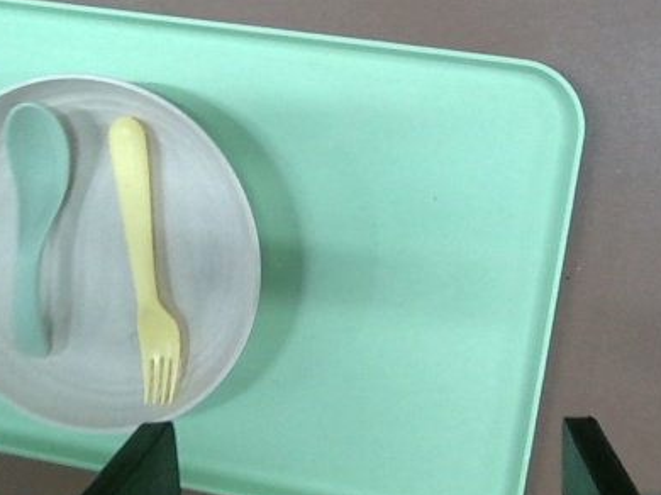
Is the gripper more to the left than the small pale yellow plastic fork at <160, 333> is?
no

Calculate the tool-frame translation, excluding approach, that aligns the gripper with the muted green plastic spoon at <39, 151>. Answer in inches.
The sideways and vertical offset from the gripper's axis to the muted green plastic spoon at <39, 151> is 7.7 inches to the left and 2.3 inches up.

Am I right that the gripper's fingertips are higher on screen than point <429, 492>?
Yes.

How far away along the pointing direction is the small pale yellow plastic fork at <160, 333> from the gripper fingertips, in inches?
I'd say 8.0 inches.

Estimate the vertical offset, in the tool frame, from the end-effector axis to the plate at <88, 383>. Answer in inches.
The TCP, moving up or down in the gripper's frame to center on the plate at <88, 383>, needs to go 3.1 inches down.

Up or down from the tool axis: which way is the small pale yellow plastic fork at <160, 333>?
To aim directly at the small pale yellow plastic fork at <160, 333>, the end effector must shift, in its own frame, down.

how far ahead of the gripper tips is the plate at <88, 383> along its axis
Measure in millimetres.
216 millimetres more.

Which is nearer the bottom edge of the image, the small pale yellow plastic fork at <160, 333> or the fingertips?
The fingertips are closer to the bottom edge than the small pale yellow plastic fork at <160, 333>.

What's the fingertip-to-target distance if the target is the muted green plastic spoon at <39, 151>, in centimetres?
About 29.4 centimetres from the muted green plastic spoon at <39, 151>.

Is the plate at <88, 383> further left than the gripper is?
yes

